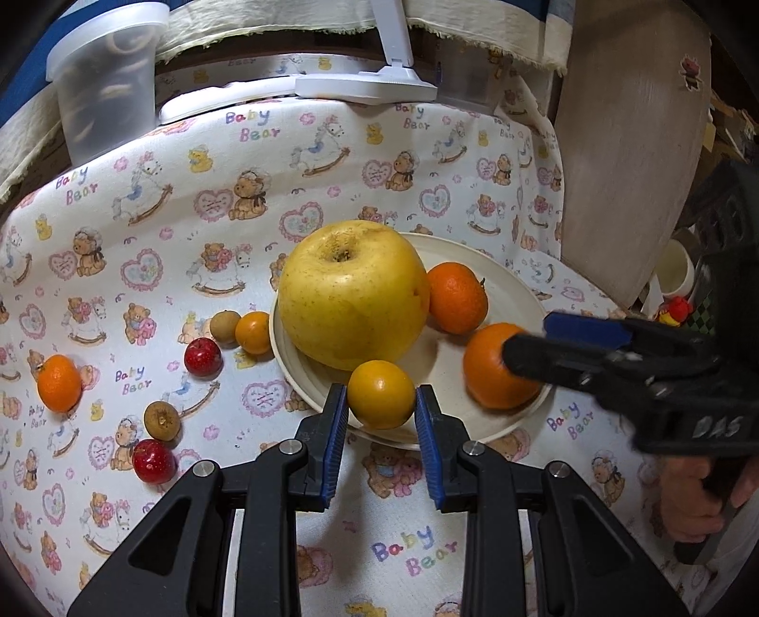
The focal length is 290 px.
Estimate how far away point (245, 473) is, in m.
0.070
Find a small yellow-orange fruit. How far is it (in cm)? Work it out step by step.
Pixel: (381, 400)
Edge pixels: (346, 394), (415, 396)
Span in pixels = sqrt((415 - 346)^2 + (396 - 394)^2) = 69 px
Actual span ≈ 2.7 cm
Depth = focal length * actual span / span in pixels = 290 * 2.7 / 69 = 11.3 cm
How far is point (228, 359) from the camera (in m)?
0.178
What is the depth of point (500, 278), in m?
0.232
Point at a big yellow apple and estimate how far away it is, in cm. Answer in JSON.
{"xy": [354, 294], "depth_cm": 12.6}
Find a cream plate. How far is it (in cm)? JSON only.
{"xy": [515, 290], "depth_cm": 22.1}
